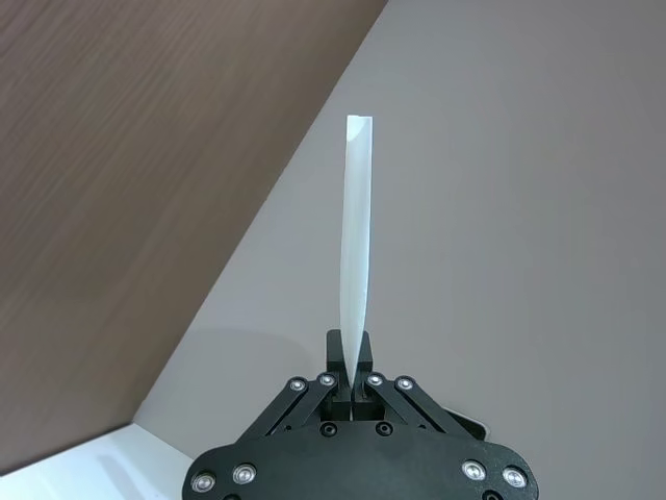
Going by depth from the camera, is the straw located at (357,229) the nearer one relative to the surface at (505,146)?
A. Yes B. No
A.
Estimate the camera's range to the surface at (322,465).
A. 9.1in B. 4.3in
B.
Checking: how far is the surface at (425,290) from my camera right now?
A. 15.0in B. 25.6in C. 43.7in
B.
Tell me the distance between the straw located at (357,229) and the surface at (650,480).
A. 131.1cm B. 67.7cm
B.
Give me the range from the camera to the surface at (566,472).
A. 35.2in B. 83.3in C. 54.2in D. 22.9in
D.
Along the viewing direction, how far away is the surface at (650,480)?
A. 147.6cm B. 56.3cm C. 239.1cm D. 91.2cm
B.
